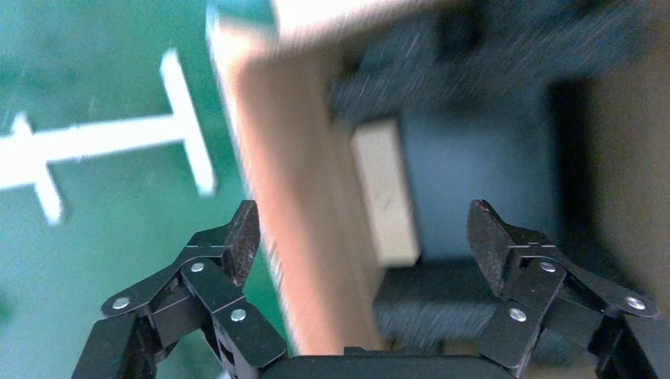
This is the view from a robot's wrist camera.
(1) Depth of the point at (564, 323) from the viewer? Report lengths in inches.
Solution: It's about 4.0 inches away.
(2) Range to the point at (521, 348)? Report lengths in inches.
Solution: Roughly 3.0 inches from the viewpoint.
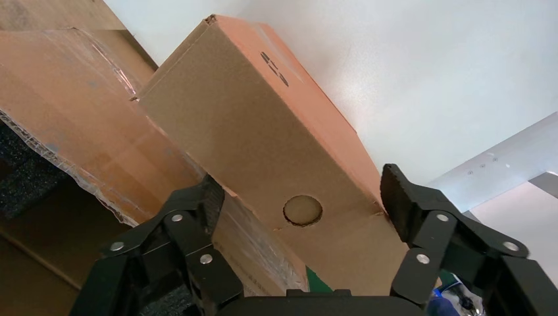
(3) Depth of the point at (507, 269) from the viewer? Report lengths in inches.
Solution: It's about 3.5 inches away.
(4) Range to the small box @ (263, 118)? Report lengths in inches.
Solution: Roughly 4.7 inches from the viewpoint.
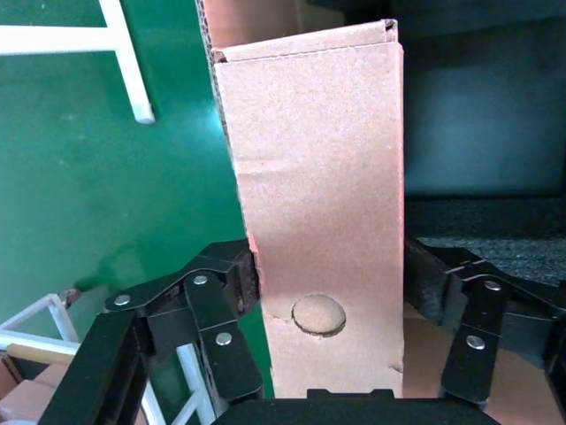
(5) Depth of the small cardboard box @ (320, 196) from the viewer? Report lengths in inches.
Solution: It's about 5.0 inches away.
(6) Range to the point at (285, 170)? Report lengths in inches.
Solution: Roughly 5.0 inches from the viewpoint.
